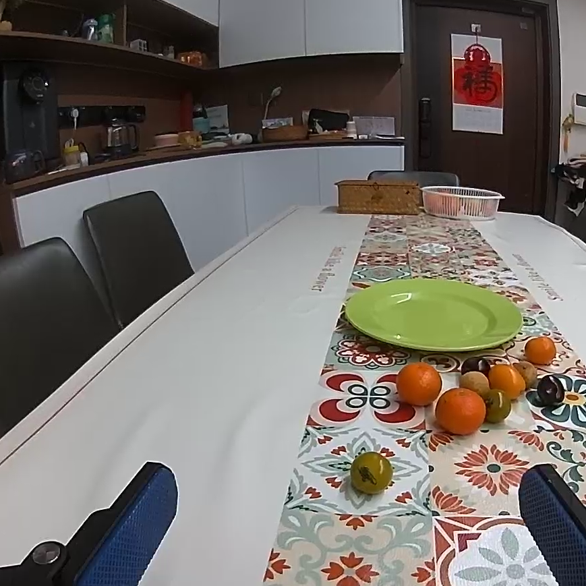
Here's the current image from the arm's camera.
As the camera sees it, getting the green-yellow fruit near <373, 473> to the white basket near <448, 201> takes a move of 11.4 inches right, 20.9 inches up and 36.4 inches forward.
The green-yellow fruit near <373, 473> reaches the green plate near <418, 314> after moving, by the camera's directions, 2.9 inches right, 5.0 inches up and 10.5 inches forward.
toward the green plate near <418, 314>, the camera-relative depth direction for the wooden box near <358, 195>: closer
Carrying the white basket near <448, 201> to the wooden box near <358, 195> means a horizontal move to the left in the frame.
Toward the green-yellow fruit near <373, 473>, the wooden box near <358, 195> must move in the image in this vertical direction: down.
